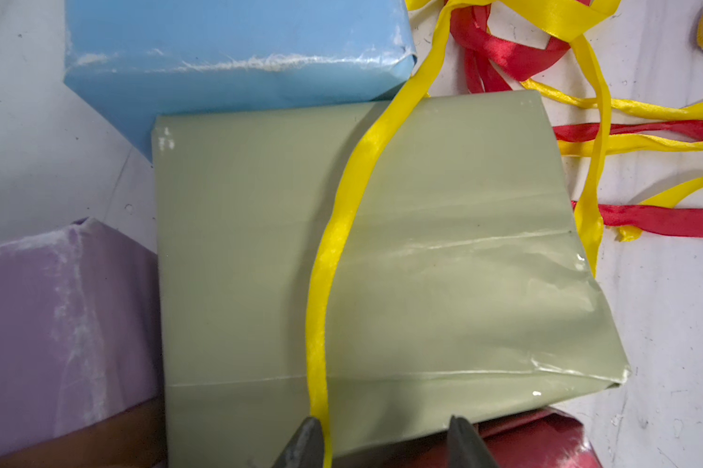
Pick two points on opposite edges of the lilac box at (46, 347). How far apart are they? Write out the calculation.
Physical size ≈ 5.8 cm
Opposite edges: (17, 240), (70, 431)
Apparent size = √((70 - 17)² + (431 - 240)²) = 198 px
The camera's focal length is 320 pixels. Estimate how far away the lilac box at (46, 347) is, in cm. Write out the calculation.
Depth = focal length · physical size / apparent size = 320 · 5.8 / 198 = 9.4 cm
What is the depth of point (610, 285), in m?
0.205
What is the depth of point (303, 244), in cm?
12.4
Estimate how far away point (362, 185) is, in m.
0.127
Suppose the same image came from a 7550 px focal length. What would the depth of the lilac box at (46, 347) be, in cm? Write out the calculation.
Depth = focal length · physical size / apparent size = 7550 · 5.8 / 198 = 221.2 cm
